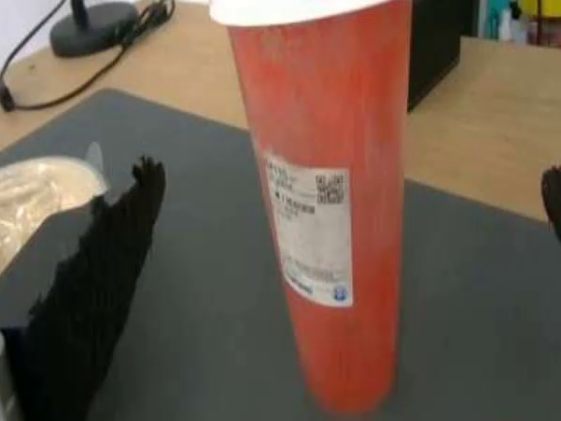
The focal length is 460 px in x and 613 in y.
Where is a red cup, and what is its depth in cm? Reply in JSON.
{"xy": [325, 79], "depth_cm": 16.3}
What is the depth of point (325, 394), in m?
0.251
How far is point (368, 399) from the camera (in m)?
0.250
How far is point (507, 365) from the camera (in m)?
0.261
